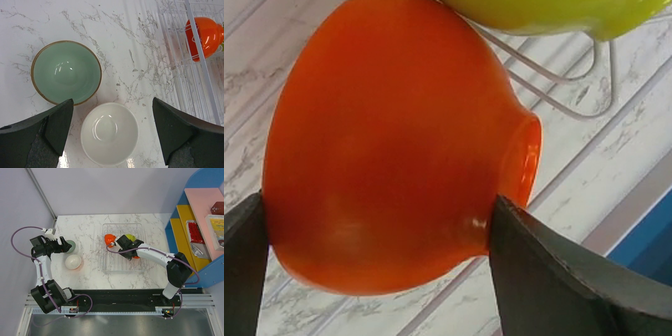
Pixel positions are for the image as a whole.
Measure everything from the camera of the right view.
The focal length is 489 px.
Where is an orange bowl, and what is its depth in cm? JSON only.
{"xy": [387, 147], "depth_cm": 12.7}
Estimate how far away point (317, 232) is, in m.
0.129
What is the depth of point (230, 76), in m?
0.204
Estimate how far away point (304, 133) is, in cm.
12.9
